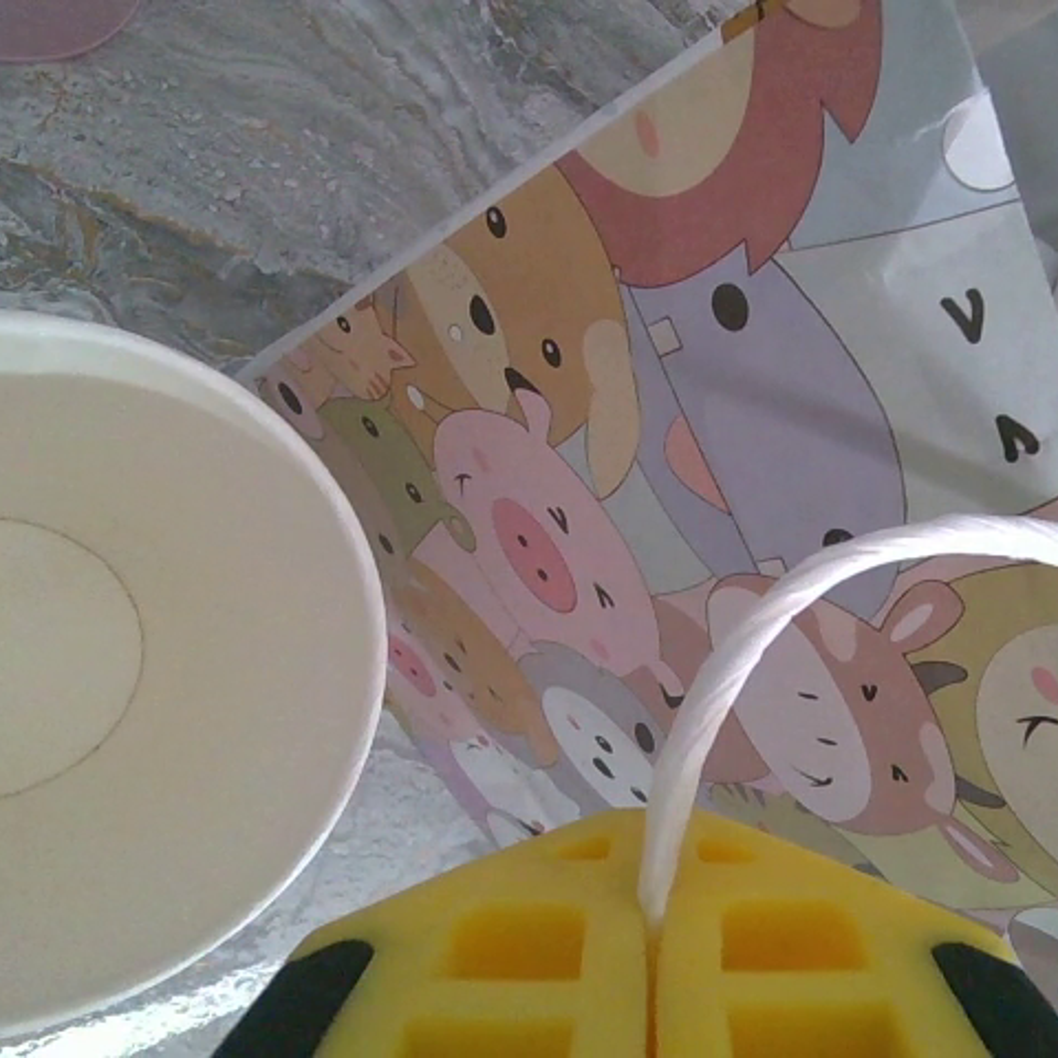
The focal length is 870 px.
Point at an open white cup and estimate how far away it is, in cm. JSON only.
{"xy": [78, 662], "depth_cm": 19.7}
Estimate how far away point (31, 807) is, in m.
0.184
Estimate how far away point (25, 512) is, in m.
0.188
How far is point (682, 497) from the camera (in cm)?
12.7
